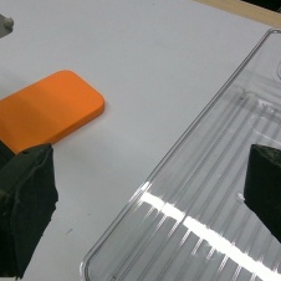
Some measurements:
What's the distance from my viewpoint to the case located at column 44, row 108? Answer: About 256 mm.
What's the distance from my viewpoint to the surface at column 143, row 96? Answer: About 289 mm.
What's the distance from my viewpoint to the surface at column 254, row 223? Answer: About 207 mm.
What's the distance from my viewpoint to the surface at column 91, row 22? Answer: About 375 mm.
